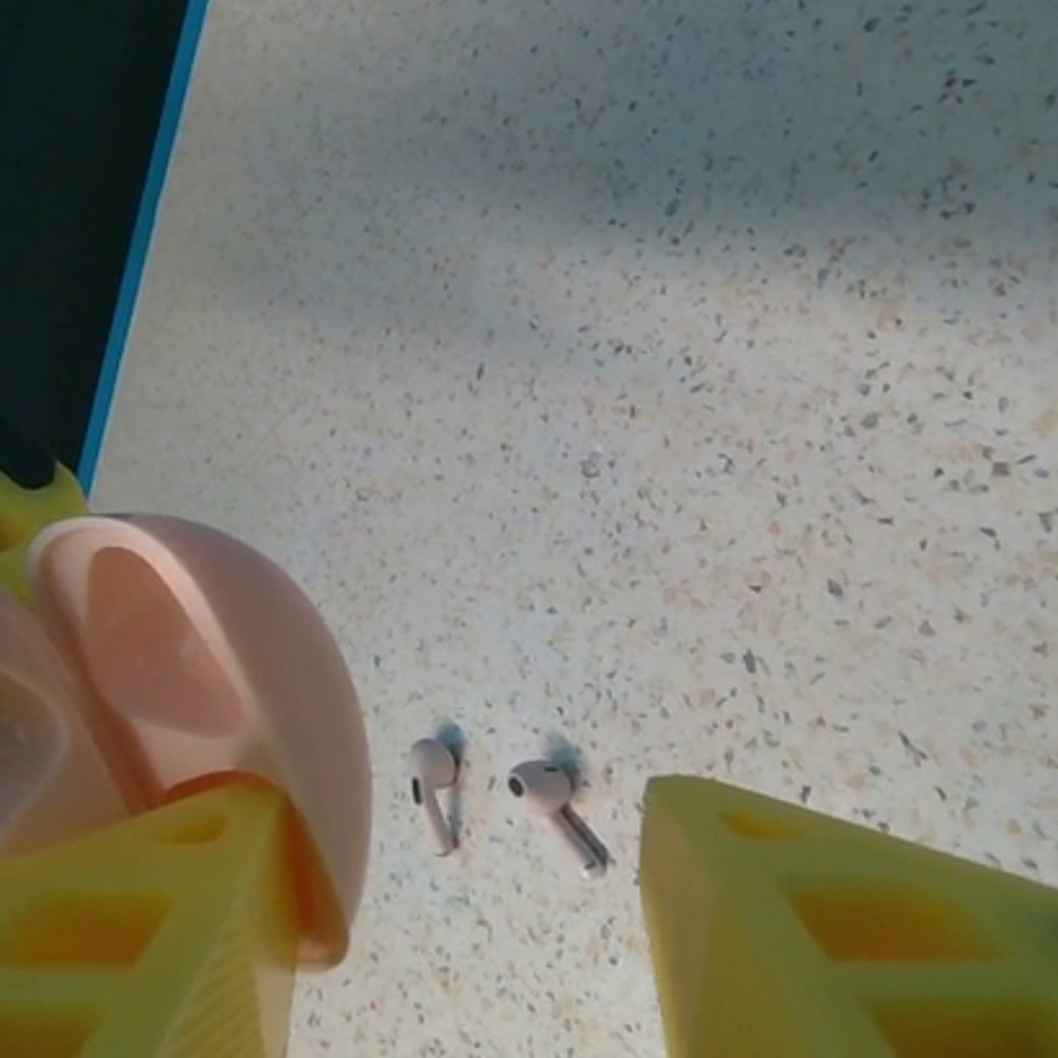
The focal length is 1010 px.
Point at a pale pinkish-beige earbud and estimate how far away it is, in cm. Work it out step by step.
Location: (543, 785)
Opposite edges: (522, 764), (602, 855)
Apparent size = √((602 − 522)² + (855 − 764)²) = 121 px
True size ≈ 2.9 cm
Depth = focal length × true size ÷ apparent size = 1010 × 2.9 ÷ 121 = 24.2 cm
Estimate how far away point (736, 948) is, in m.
0.065
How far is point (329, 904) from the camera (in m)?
0.086
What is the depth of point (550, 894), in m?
0.259
